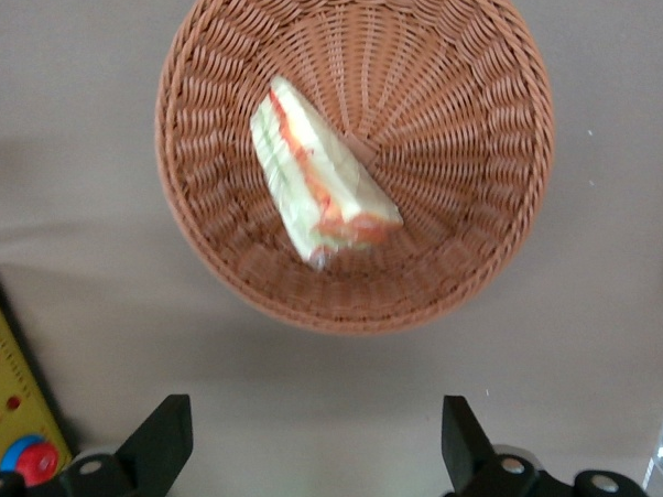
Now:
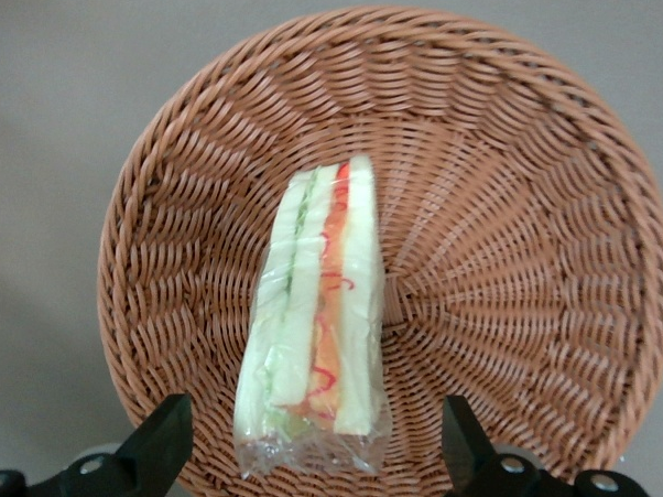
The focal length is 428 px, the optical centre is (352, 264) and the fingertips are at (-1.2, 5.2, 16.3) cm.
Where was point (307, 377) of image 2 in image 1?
[318, 209]
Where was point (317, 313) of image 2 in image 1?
[305, 176]
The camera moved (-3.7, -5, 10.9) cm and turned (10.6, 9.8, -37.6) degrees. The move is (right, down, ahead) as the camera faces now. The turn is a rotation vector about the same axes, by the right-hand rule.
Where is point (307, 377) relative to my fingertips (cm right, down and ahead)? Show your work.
Same point in image 1: (318, 209)
Lens distortion: small
Corrected for the turn = (318, 209) rotated by (-10.6, -9.8, 37.6) degrees = (265, 250)
Parallax in y = 250 - 377 = -127 px
Pixels from centre = 250 - 264 = -14 px
Depth = (focal length * move down - pixels from centre * move ahead) / parallax = (428 * (-5) - (-14) * 10.9) / (-127) = (-2140 - (-152.6)) / (-127) = -1987.4 / (-127) = 15.6 cm
Right of the camera = (x - centre x) * depth / focal length = (307 - 352) * 15.6 / 428 = -1.6 cm
Down from the camera = (y - centre y) * depth / focal length = (377 - 264) * 15.6 / 428 = 4.1 cm
From the fingertips = (right, down, depth) - fingertips = (-1.6, 4.1, 15.6) - (-1.2, 5.2, 16.3) = (-0.4, -1.1, -0.7) cm
Between the fingers? maybe
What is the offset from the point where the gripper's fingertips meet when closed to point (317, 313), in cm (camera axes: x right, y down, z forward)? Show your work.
Same point in image 1: (305, 176)
Lens distortion: small
Corrected for the turn = (305, 176) rotated by (-10.6, -9.8, 37.6) degrees = (275, 217)
Parallax in y = 217 - 313 = -96 px
Pixels from centre = 217 - 264 = -47 px
Depth = (focal length * move down - pixels from centre * move ahead) / parallax = (428 * (-5) - (-47) * 10.9) / (-96) = (-2140 - (-512.3)) / (-96) = -1627.7 / (-96) = 17.0 cm
Right of the camera = (x - centre x) * depth / focal length = (317 - 352) * 17.0 / 428 = -1.4 cm
Down from the camera = (y - centre y) * depth / focal length = (313 - 264) * 17.0 / 428 = 1.9 cm
From the fingertips = (right, down, depth) - fingertips = (-1.4, 1.9, 17.0) - (-1.2, 5.2, 16.3) = (-0.2, -3.3, 0.7) cm
Between the fingers? no
